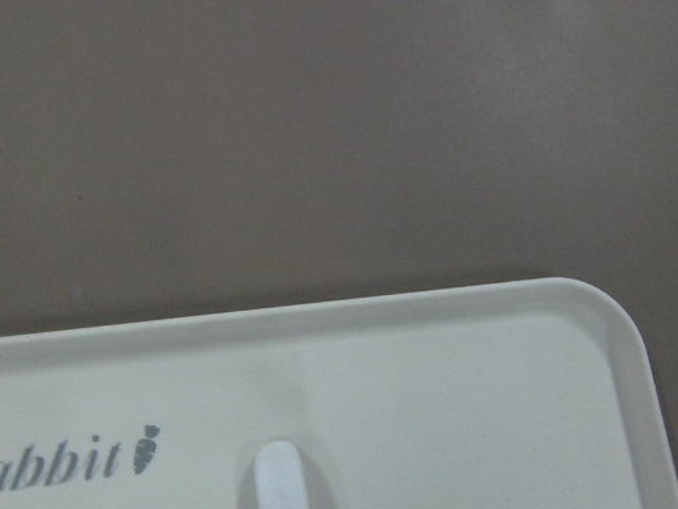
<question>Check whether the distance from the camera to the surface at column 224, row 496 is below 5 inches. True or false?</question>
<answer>false</answer>
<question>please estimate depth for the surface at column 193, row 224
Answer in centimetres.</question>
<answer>About 24.6 centimetres from the camera.</answer>
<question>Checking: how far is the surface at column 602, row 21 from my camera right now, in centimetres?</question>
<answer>It's about 29.1 centimetres away.</answer>
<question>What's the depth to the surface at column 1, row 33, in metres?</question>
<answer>It's roughly 0.257 metres from the lens.</answer>
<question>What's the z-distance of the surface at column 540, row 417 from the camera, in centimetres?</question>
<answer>24.0 centimetres or so.</answer>
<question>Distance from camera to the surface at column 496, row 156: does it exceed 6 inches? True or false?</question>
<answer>true</answer>
